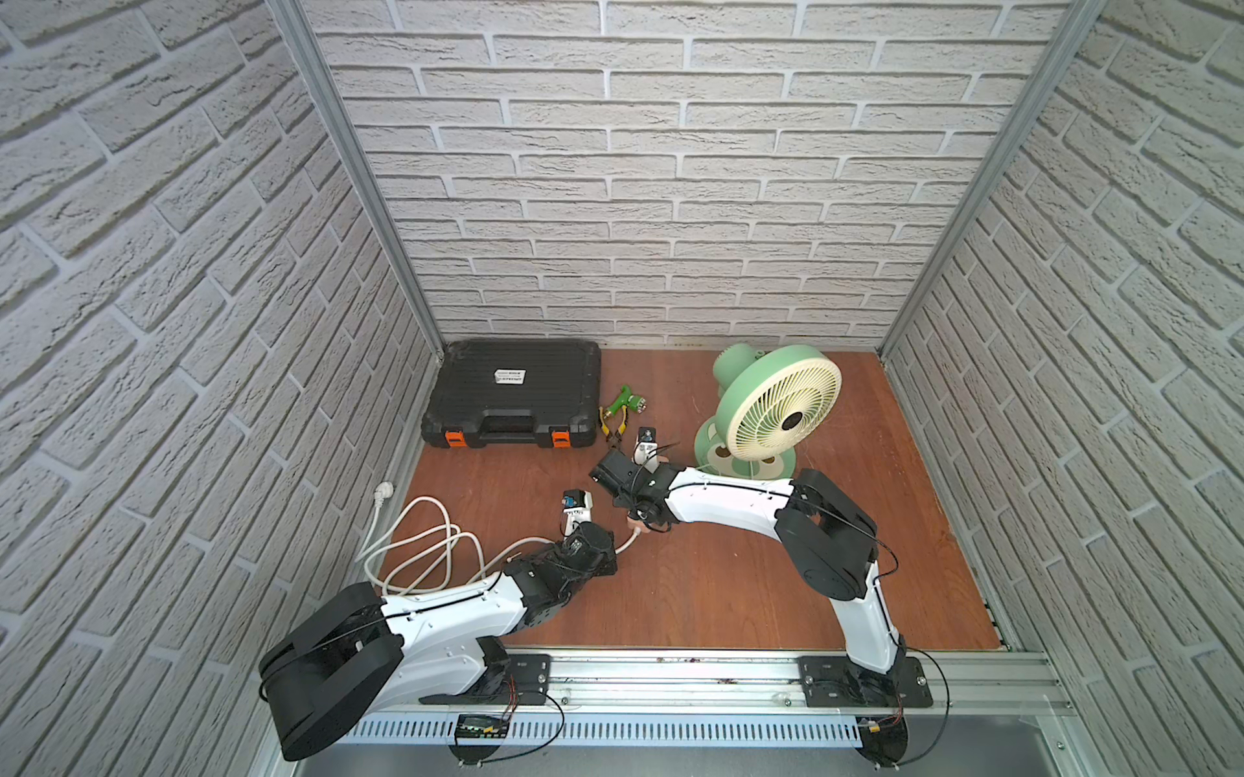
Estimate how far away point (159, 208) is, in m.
0.523
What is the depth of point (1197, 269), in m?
0.560
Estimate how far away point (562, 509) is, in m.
0.761
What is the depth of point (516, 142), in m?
0.870
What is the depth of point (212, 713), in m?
0.615
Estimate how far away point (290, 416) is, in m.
0.735
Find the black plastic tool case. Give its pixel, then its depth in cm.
(492, 392), 106.2 cm
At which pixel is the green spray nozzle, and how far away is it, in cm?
(626, 397), 109.4 cm
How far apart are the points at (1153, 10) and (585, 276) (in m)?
0.968
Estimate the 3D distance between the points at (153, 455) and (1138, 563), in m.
1.234
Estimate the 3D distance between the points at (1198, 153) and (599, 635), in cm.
104.6
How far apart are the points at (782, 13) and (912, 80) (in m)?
0.258
